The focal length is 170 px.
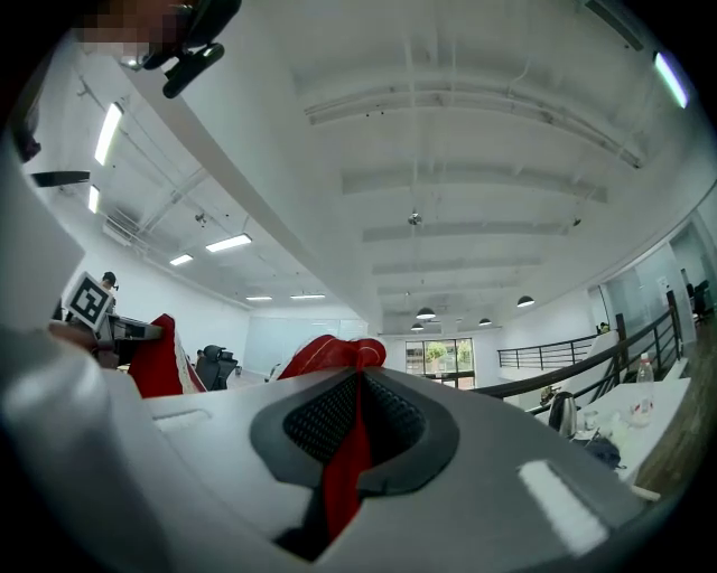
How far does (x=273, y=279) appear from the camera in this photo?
5.809 m

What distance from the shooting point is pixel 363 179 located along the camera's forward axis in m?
2.376

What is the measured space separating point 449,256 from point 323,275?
11.910 feet

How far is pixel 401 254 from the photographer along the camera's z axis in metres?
4.256

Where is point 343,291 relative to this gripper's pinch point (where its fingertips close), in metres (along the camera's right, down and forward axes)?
(-0.282, 0.056, 2.602)

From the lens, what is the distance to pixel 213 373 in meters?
1.113

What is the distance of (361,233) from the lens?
11.955 ft

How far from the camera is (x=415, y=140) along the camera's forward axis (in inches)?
67.44

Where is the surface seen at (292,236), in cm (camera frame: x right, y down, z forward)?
(-58.9, -41.6, 137.3)

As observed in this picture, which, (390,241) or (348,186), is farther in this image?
(390,241)

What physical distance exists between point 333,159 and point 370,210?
1.217 meters

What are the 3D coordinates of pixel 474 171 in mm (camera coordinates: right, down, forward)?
(1706, -1709, 1990)

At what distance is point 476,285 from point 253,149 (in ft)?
20.945

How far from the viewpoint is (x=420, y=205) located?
2.813 m

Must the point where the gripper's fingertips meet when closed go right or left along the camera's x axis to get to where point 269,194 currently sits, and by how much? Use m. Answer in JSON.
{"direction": "left", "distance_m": 0.647}

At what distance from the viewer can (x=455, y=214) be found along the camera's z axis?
9.719ft

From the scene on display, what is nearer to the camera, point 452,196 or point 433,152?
point 433,152

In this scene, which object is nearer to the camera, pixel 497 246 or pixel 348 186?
pixel 348 186

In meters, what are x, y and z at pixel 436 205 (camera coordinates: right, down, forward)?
(1.323, -1.404, 2.685)

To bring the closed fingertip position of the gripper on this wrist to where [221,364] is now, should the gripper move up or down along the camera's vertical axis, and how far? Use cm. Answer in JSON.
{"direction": "down", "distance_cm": 135.4}

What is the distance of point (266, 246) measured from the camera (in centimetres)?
403.9

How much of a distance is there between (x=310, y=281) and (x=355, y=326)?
222.3 cm

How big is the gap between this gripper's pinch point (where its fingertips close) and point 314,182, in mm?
2050

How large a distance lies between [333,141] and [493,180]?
2.375m

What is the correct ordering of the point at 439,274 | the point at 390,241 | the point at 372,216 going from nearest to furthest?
1. the point at 372,216
2. the point at 390,241
3. the point at 439,274

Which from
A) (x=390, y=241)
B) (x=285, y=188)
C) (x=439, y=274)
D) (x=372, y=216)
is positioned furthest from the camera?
(x=439, y=274)

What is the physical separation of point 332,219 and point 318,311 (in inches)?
182.03
